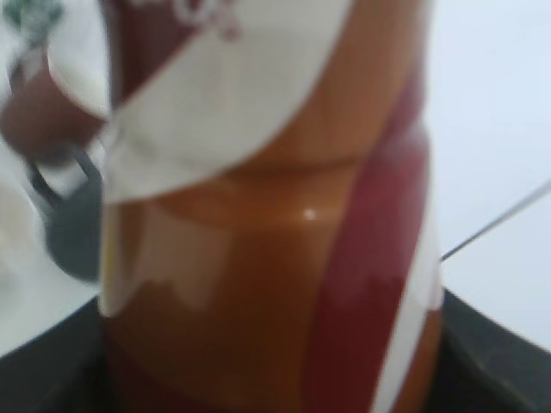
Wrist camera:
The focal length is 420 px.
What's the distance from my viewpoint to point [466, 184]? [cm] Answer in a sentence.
It's 42.7 centimeters away.
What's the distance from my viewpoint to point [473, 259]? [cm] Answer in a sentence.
It's 41.7 centimeters away.
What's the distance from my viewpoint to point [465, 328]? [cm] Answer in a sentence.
It's 7.8 centimeters away.
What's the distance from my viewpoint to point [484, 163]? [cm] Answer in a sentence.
It's 42.4 centimeters away.
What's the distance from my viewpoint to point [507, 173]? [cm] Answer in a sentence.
It's 41.9 centimeters away.
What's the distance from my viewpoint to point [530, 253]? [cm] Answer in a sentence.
It's 41.4 centimeters away.
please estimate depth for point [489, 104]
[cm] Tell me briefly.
Estimated at 42.4 centimeters.
